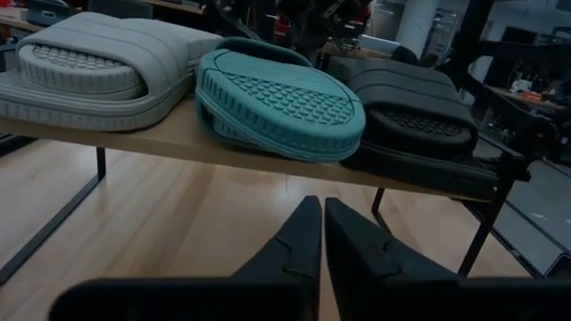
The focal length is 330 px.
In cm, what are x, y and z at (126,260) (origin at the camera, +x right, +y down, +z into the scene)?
(-15.8, 10.0, 32.7)

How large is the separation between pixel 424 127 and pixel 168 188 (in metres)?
0.350

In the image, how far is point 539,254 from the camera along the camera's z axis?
238.4cm

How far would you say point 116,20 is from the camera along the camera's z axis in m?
0.284

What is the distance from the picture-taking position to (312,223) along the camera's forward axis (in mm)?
83

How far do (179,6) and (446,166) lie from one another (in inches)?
199.31

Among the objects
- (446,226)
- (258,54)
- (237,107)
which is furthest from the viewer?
(446,226)

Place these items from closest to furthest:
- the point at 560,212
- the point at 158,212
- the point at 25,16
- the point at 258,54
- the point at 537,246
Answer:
1. the point at 258,54
2. the point at 158,212
3. the point at 25,16
4. the point at 537,246
5. the point at 560,212

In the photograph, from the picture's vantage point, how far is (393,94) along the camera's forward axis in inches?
10.12

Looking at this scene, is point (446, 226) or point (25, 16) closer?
point (446, 226)

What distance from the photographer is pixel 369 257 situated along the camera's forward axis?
65mm

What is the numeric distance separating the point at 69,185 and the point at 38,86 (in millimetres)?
249

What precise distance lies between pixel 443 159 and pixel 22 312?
0.340 m

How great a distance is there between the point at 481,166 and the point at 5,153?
1.851 ft

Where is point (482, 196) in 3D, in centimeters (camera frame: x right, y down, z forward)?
(12.9, 2.3, 21.0)

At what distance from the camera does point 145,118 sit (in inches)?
9.50

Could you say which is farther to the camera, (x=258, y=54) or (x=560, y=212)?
(x=560, y=212)

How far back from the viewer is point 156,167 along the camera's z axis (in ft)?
1.636

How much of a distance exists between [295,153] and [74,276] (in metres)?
0.259

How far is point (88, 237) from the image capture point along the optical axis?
34.3cm

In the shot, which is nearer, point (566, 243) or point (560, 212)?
point (566, 243)

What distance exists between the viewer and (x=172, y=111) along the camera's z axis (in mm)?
288

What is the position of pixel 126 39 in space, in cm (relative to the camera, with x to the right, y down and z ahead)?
(-12.2, -9.3, 25.1)
